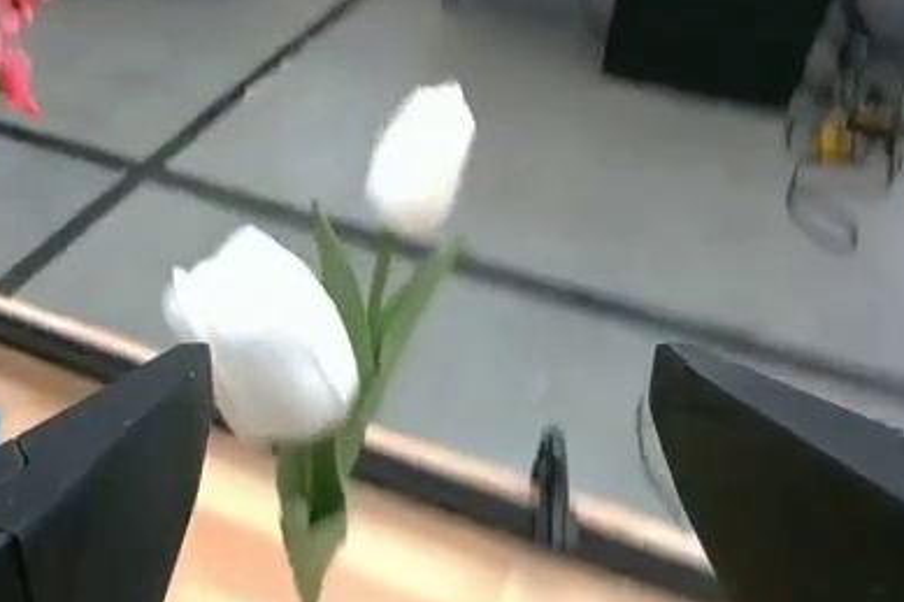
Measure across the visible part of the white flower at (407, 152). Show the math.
Physical size ≈ 2.8 cm
Endpoints: (376, 143), (463, 169)
Size in pixels = √((463 - 376)² + (169 - 143)²) = 91 px
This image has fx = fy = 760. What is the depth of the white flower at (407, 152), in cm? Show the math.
Depth = focal length × physical size / size in pixels = 760 × 2.8 / 91 = 23.4 cm
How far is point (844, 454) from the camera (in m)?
0.071
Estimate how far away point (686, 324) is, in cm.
177.1
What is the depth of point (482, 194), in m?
2.140
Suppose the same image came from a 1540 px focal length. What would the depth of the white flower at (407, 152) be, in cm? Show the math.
Depth = focal length × physical size / size in pixels = 1540 × 2.8 / 91 = 47.4 cm
